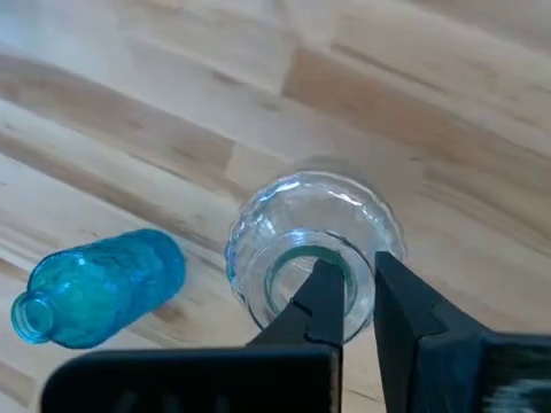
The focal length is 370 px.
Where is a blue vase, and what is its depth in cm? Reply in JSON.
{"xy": [109, 280], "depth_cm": 22.5}
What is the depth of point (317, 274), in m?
0.089
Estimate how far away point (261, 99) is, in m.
0.278
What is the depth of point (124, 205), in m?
0.303
